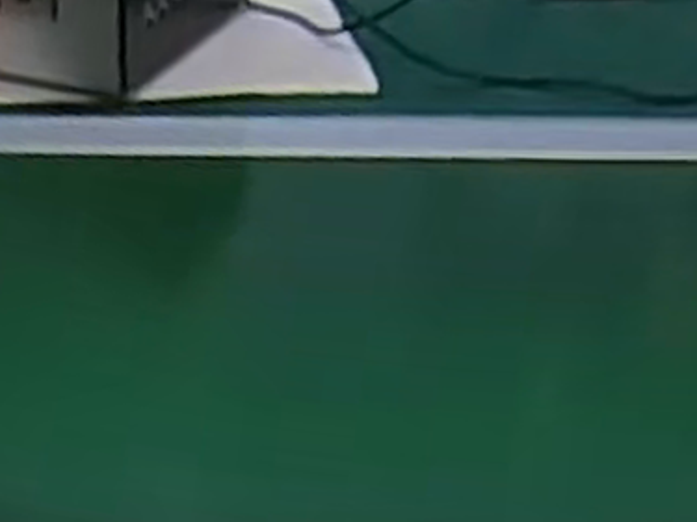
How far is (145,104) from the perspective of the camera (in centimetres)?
81.0

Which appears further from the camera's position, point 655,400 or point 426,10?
point 655,400

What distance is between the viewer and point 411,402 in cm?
124.2

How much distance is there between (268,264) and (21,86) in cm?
44.8

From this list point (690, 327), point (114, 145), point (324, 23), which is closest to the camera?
point (114, 145)

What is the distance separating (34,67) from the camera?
795 millimetres

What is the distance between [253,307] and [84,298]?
0.460 ft

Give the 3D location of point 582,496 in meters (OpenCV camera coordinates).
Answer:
(0.180, 0.185, 1.200)

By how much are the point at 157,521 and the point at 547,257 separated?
38.5 cm

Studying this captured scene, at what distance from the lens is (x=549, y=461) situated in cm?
121.3

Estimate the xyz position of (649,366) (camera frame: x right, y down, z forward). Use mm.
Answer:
(226, 82, 1187)

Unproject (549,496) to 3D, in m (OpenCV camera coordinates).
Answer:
(0.156, 0.187, 1.209)

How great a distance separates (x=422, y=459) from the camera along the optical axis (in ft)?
4.067

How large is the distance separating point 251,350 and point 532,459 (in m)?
0.240

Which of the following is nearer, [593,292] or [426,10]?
[426,10]

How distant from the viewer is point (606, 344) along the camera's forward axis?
120.1 cm

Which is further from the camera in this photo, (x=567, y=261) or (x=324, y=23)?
(x=567, y=261)

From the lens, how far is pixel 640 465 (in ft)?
3.889

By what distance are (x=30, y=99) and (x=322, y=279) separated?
465 millimetres

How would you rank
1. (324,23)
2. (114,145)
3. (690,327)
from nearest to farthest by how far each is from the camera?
(114,145) < (324,23) < (690,327)

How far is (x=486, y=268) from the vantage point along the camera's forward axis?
122.8 centimetres

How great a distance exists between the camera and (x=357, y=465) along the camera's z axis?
124.5cm

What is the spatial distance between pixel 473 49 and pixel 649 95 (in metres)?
0.097
